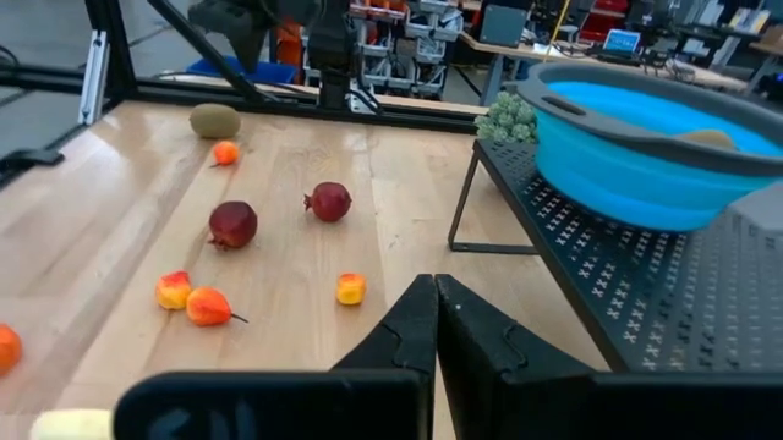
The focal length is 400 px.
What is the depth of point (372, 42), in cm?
223.3
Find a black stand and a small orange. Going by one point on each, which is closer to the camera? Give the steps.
Black stand: pixel (482, 248), depth ≈ 47.9 cm
Small orange: pixel (9, 337), depth ≈ 27.7 cm
Compare the depths: 27.7 < 47.9
Closer to the camera: small orange
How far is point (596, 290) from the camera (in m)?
0.232
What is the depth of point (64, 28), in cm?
327.3
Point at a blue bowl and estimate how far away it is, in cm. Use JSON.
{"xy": [658, 181], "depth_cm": 25.0}
